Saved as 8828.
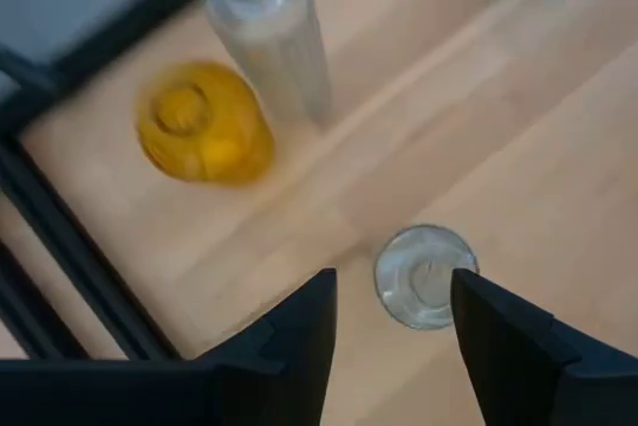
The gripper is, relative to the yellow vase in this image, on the right.
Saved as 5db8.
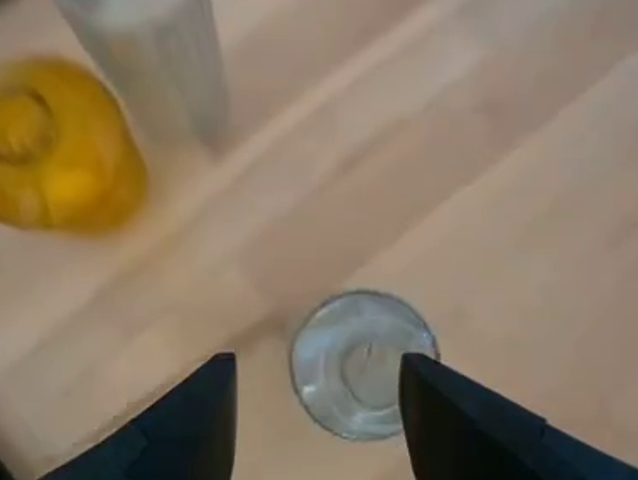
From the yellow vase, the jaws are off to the right as seen in the photo.
